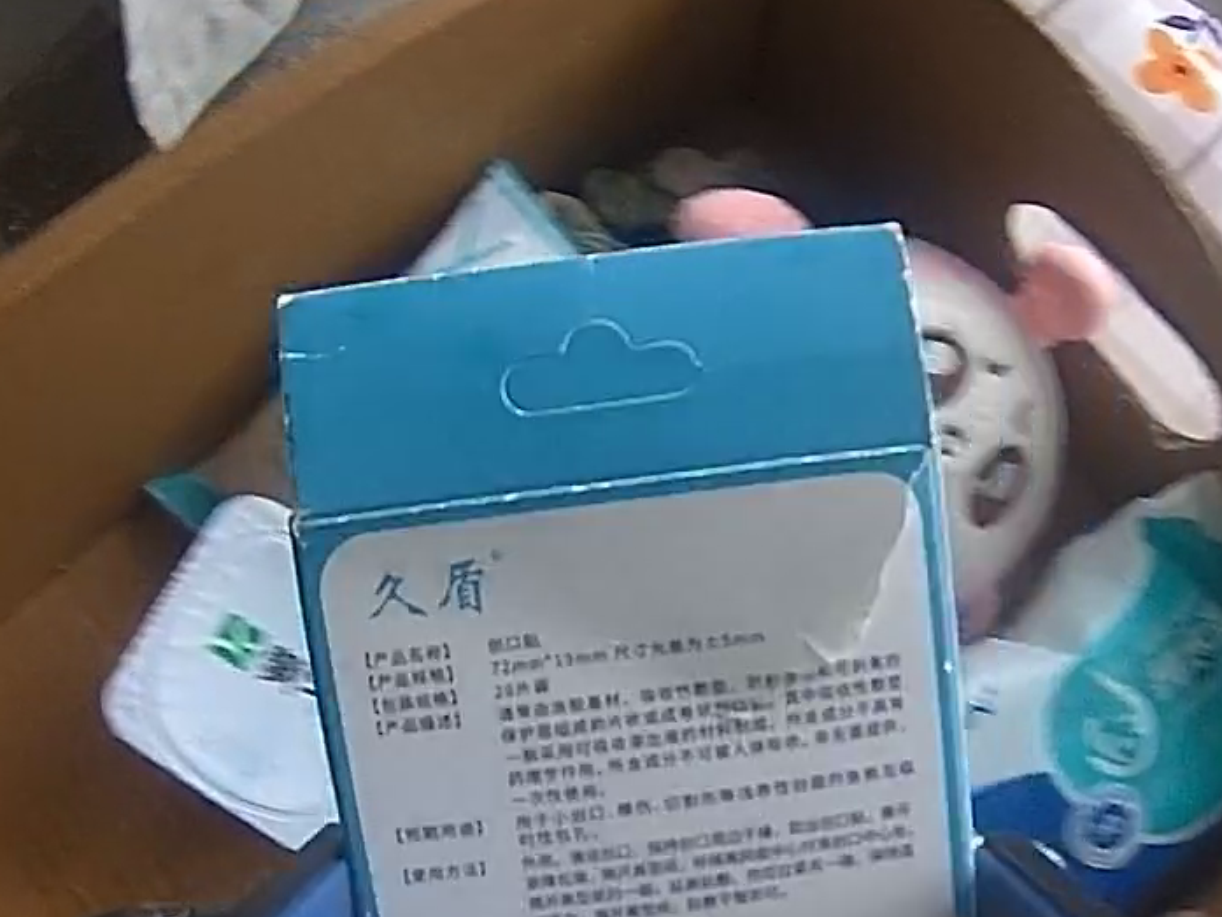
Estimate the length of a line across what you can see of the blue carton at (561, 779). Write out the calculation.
Actual size: about 6.2 cm
Endpoints: (339, 802), (960, 738)
Apparent size = sqrt((960 - 339)^2 + (802 - 738)^2) = 624 px
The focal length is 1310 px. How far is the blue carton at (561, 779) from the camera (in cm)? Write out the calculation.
Distance = focal length * actual size / apparent size = 1310 * 6.2 / 624 = 13.0 cm
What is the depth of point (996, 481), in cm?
29.8
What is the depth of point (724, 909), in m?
0.129
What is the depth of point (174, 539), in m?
0.335
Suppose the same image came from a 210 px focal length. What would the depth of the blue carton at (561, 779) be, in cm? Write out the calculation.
Distance = focal length * actual size / apparent size = 210 * 6.2 / 624 = 2.1 cm
